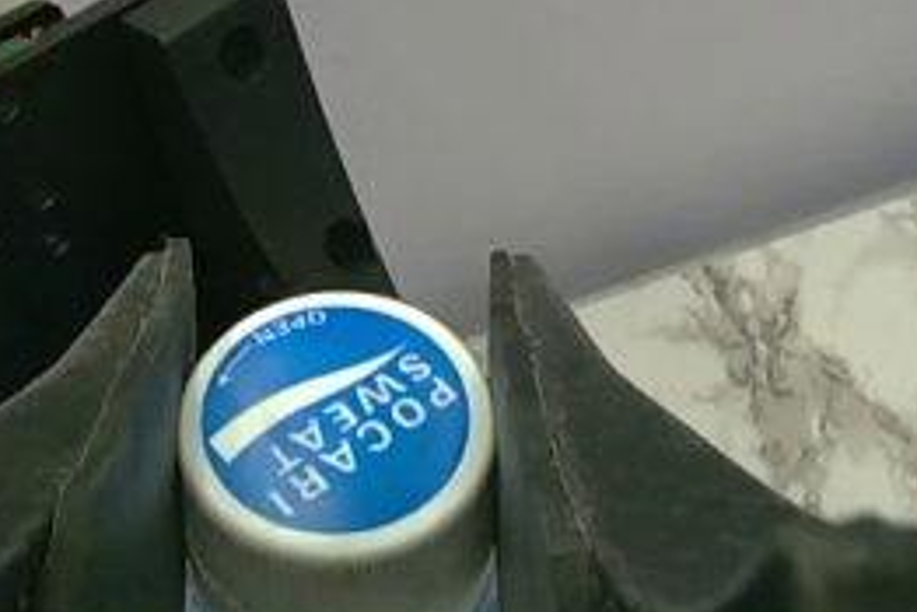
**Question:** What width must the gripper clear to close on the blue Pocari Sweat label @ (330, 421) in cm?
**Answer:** Roughly 2.4 cm

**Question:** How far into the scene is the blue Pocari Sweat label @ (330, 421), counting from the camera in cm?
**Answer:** Roughly 12.3 cm

